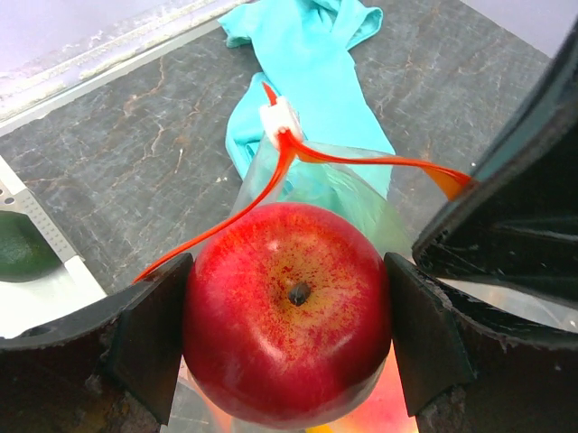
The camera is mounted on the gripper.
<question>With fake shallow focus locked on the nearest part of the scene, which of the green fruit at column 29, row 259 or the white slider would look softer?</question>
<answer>the green fruit</answer>
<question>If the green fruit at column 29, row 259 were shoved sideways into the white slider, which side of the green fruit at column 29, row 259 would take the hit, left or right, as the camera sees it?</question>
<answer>right</answer>
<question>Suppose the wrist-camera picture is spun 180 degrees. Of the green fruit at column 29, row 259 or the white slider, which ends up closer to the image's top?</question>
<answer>the green fruit</answer>
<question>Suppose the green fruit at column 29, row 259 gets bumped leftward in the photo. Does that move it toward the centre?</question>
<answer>no</answer>
